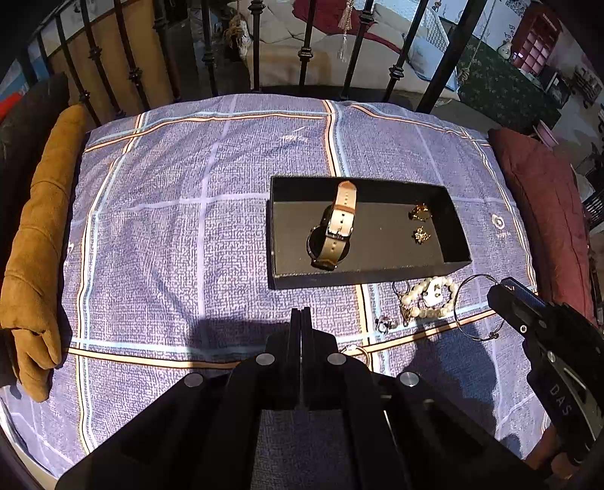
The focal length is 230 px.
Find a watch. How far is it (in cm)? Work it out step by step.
Pixel: (338, 230)
Edge pixels: (327, 221), (352, 230)
Size in the image = sqrt((352 - 327)^2 + (230 - 221)^2) = 27 px
Actual size ≈ 2.0 cm
Depth = focal length * actual size / size in the image = 230 * 2.0 / 27 = 17.0 cm
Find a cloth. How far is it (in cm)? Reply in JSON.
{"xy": [166, 293], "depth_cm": 18.2}
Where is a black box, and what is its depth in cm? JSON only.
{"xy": [384, 252], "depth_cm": 23.0}
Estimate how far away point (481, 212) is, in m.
0.269
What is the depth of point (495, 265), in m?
0.240
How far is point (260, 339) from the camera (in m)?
0.181
